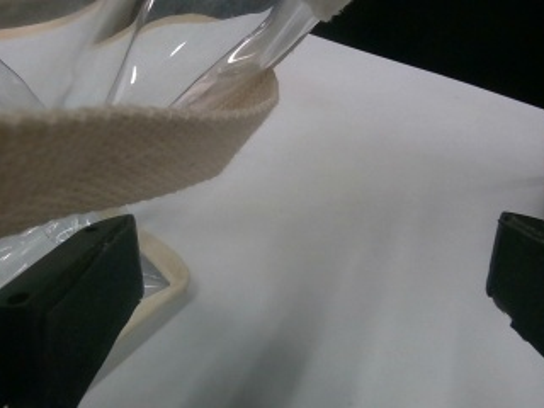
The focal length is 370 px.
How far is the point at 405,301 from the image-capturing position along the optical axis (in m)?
0.19

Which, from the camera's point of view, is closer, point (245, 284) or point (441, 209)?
point (245, 284)

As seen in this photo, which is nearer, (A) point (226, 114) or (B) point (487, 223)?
(A) point (226, 114)

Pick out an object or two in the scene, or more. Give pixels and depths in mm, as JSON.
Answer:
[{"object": "cream strap", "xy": [45, 162], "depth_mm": 45}]

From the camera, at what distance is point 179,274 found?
17.0 centimetres

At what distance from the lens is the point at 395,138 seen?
345 millimetres

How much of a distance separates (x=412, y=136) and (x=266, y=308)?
258 mm

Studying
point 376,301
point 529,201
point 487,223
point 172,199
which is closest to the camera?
point 376,301

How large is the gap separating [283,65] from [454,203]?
0.27 m

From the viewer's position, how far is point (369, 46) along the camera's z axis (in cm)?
63.6

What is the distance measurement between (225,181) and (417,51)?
503 millimetres

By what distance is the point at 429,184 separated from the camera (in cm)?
28.9

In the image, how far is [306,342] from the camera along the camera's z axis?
0.523ft

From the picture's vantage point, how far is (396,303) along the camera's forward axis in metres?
0.19

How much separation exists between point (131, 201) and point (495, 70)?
63.6 centimetres

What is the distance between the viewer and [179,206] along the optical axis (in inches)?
8.54

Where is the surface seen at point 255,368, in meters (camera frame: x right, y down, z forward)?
(-0.006, 0.065, 0.147)

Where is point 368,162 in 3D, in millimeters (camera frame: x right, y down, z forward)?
(78, -34, 300)
